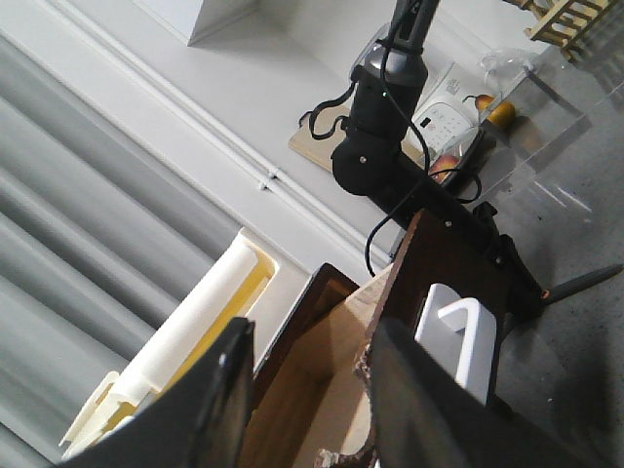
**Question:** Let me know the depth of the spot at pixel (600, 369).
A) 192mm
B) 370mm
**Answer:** B) 370mm

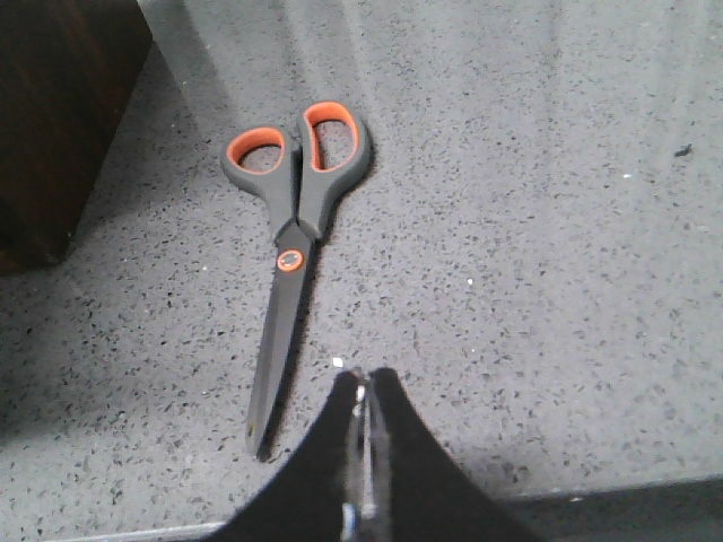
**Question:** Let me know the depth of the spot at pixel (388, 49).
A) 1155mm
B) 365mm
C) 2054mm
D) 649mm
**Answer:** B) 365mm

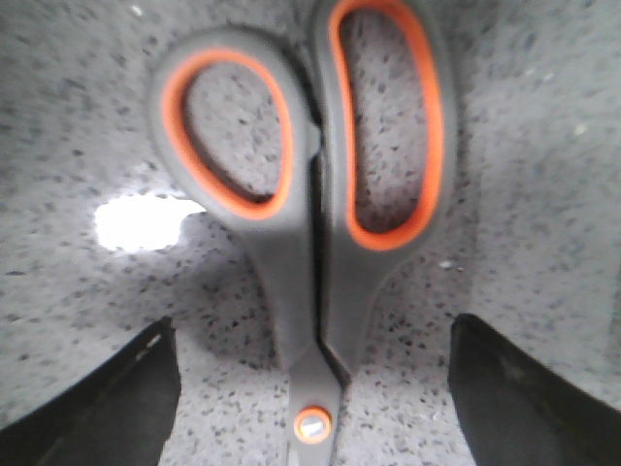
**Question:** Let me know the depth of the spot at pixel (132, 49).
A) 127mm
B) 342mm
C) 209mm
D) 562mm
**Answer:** A) 127mm

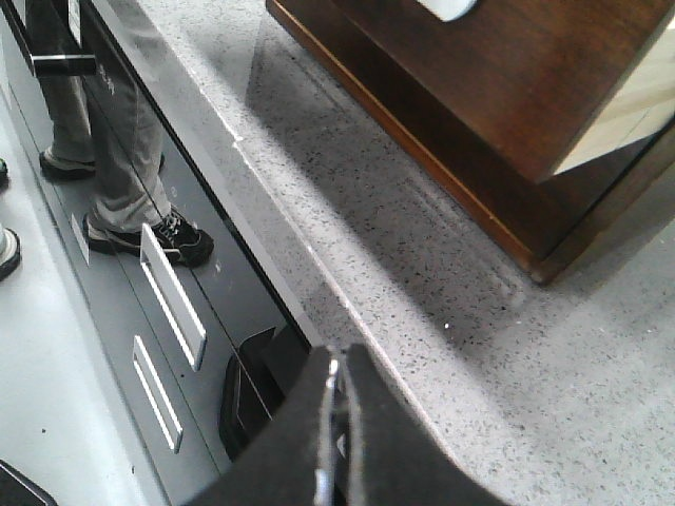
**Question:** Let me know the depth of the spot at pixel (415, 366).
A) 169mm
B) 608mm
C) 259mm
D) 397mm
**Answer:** C) 259mm

